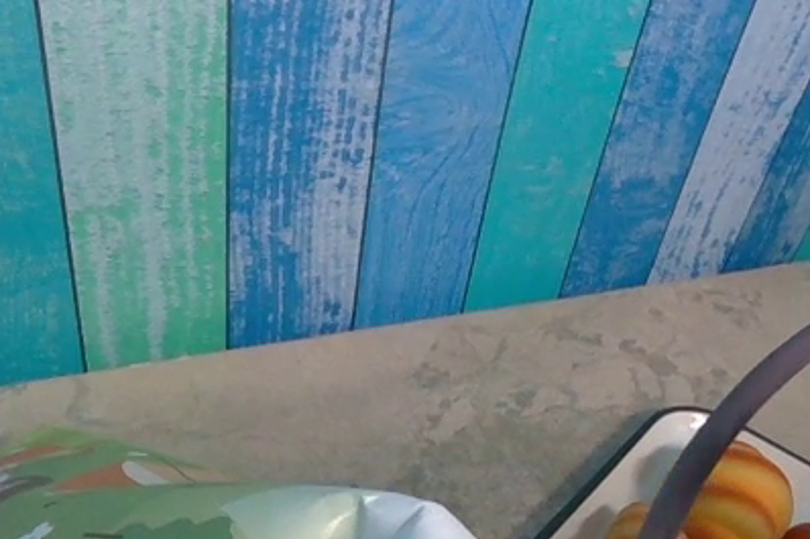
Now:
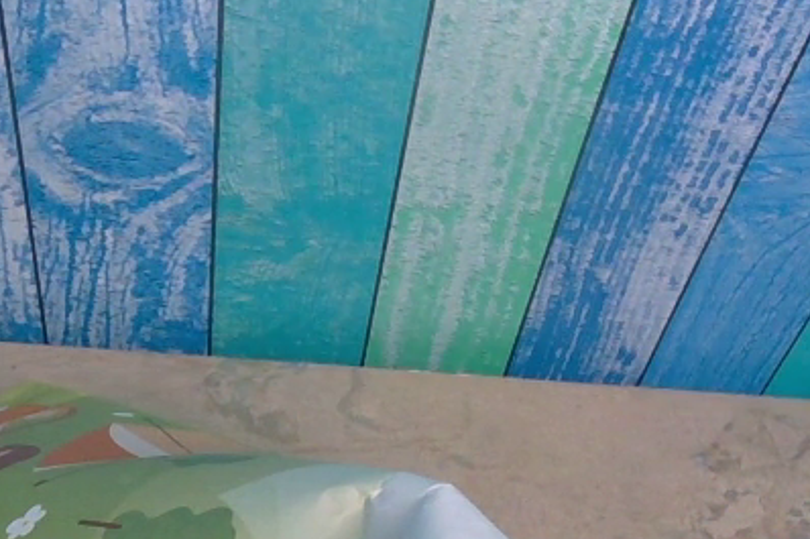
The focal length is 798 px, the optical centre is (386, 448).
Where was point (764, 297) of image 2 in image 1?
[433, 228]
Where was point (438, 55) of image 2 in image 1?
[61, 63]
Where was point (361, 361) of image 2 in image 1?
[83, 367]
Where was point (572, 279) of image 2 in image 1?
[260, 247]
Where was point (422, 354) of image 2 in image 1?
[141, 348]
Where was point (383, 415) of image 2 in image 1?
[113, 412]
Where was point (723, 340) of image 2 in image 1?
[412, 273]
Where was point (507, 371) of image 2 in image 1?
[229, 344]
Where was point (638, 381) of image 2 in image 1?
[350, 326]
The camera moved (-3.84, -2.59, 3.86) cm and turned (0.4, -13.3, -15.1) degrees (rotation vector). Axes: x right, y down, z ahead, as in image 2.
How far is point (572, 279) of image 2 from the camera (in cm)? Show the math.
Match in image 1: (260, 247)
Lens distortion: small
With the camera's turn undone = (260, 247) rotated by (-0.4, 13.3, 15.1) degrees = (500, 252)
Parallax in x = 500 − 572 = -72 px
Pixels from centre = 500 − 386 = 114 px
Depth = (focal length × move right − pixels from centre × move ahead) ÷ parallax = (798 × (-3.84) − 114 × 3.86) ÷ (-72) = (-3064.32 − 440.04) ÷ (-72) = -3504.36 ÷ (-72) = 48.7 cm
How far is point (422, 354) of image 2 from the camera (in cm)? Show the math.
Match in image 1: (141, 348)
Lens distortion: small
With the camera's turn undone = (141, 348) rotated by (-0.4, 13.3, 15.1) degrees = (363, 323)
Parallax in x = 363 − 422 = -59 px
Pixels from centre = 363 − 386 = -23 px
Depth = (focal length × move right − pixels from centre × move ahead) ÷ parallax = (798 × (-3.84) − (-23) × 3.86) ÷ (-59) = (-3064.32 − (-88.78)) ÷ (-59) = -2975.54 ÷ (-59) = 50.4 cm
